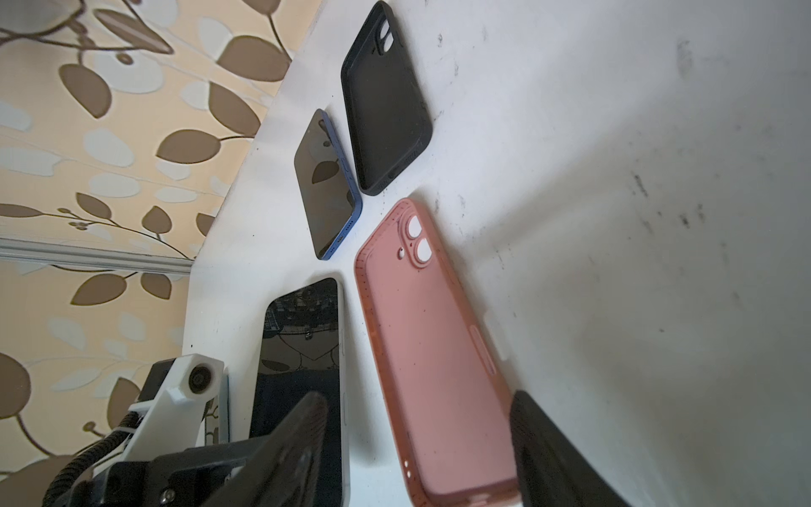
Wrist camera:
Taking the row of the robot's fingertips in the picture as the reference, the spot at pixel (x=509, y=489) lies below it.
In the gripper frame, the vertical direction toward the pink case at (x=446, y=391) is down.
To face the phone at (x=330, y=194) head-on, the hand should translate 7.4 cm to the left and 1.1 cm up.
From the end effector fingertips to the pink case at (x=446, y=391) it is 6.1 cm.
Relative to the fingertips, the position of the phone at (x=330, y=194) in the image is higher.
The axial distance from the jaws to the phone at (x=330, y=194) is 19.0 cm.
